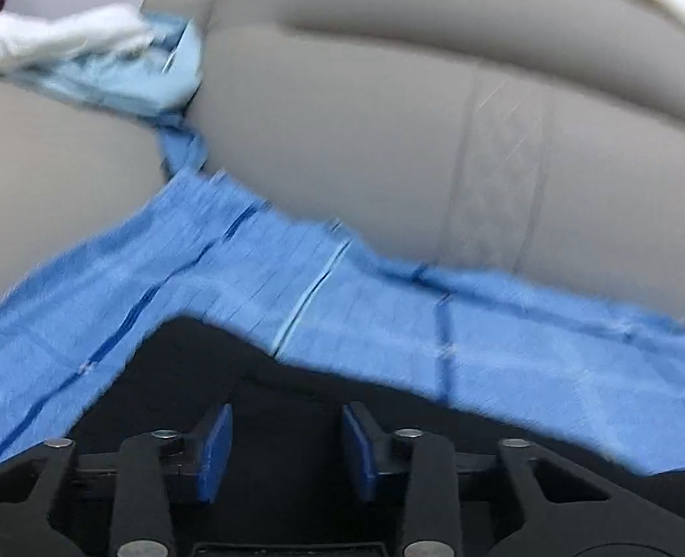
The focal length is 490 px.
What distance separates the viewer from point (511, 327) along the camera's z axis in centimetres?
38.2

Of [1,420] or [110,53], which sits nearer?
[1,420]

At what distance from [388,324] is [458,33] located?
1.105ft

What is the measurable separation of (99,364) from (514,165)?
40.1 centimetres

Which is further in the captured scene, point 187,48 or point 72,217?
point 187,48

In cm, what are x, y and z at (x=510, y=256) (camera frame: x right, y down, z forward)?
(16.6, -2.2, 45.9)

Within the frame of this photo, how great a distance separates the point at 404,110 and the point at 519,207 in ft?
0.49

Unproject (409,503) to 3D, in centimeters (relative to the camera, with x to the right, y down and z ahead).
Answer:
(1.2, 3.6, 7.3)

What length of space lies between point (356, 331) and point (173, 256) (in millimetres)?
179

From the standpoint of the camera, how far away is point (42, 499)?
0.06 meters

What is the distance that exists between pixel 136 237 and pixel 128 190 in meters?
0.05

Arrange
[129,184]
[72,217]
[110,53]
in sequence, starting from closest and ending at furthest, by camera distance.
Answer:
[72,217], [129,184], [110,53]

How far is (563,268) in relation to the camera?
0.45m

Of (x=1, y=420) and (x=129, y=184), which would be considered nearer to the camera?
(x=1, y=420)

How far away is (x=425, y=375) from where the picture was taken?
292mm

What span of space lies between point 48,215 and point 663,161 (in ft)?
1.95

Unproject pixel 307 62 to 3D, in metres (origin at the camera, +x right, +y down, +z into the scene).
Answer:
(-0.034, -0.238, 0.498)

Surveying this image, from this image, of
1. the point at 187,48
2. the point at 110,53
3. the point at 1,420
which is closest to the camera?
the point at 1,420

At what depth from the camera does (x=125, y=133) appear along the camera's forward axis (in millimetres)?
434

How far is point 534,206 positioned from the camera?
45.0cm

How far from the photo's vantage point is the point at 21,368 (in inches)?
9.09

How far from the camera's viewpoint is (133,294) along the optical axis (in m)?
0.33

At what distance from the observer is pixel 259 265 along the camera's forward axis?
40.6 centimetres
